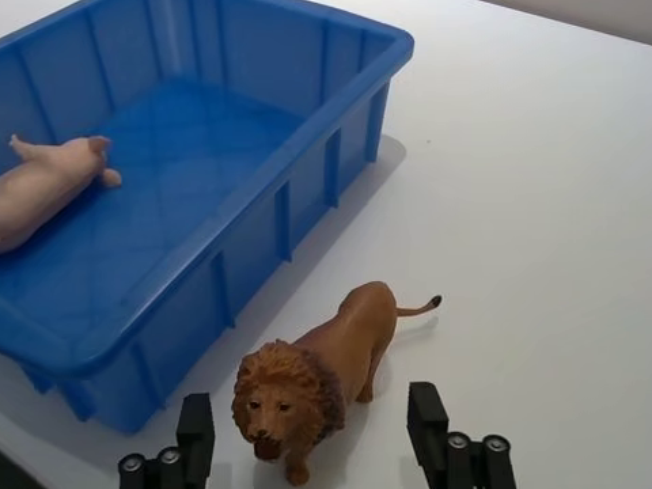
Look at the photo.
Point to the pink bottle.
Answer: pink bottle not found
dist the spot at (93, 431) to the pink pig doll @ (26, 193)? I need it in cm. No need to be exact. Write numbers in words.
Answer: twelve centimetres
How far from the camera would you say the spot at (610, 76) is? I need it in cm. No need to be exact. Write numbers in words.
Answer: forty centimetres
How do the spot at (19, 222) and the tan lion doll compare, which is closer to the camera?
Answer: the tan lion doll
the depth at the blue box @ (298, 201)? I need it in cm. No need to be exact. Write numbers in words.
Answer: twenty-five centimetres
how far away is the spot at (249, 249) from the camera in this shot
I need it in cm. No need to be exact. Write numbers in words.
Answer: twenty-two centimetres
